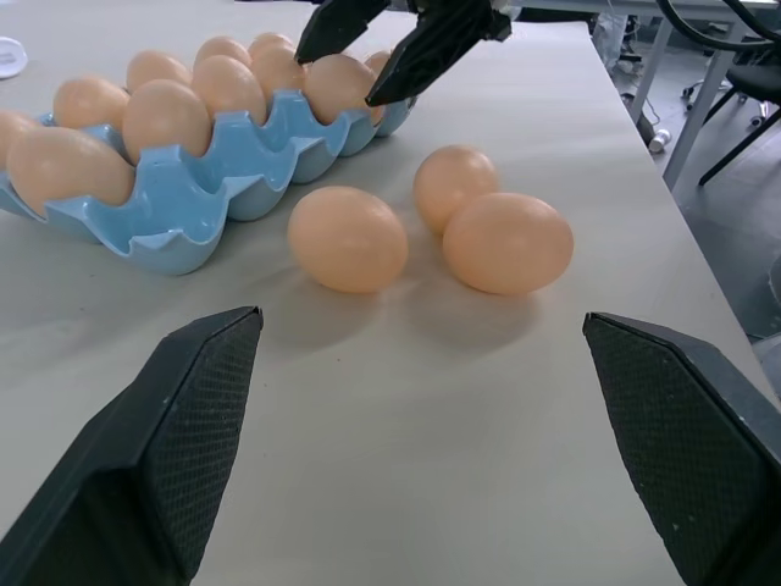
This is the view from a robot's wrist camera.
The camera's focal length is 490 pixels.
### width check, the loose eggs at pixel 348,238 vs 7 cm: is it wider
No.

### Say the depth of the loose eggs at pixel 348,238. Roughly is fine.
About 18 cm from the camera.

